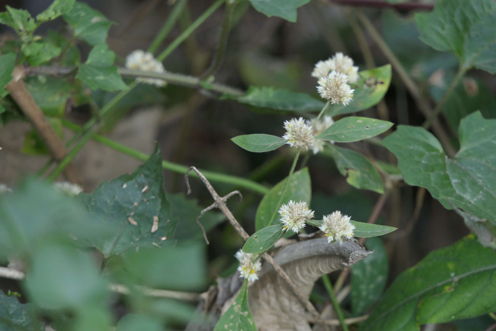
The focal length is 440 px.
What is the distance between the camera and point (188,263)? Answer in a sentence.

Measured from the camera, point (188,263) is 12.0 cm away.

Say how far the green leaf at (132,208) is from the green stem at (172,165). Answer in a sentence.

In the real scene, the green leaf at (132,208) and the green stem at (172,165) are separated by 5.2 cm, point to point.

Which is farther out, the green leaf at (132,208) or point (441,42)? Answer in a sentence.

Comparing how far the green leaf at (132,208) and point (441,42) are from the camera, the farther is point (441,42).

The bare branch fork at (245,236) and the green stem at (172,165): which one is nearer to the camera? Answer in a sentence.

Of the bare branch fork at (245,236) and the green stem at (172,165), nearest the camera position is the bare branch fork.

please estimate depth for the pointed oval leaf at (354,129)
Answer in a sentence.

Relative to the camera, the pointed oval leaf at (354,129) sits at a depth of 17.9 cm.

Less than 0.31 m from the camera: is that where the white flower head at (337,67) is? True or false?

true

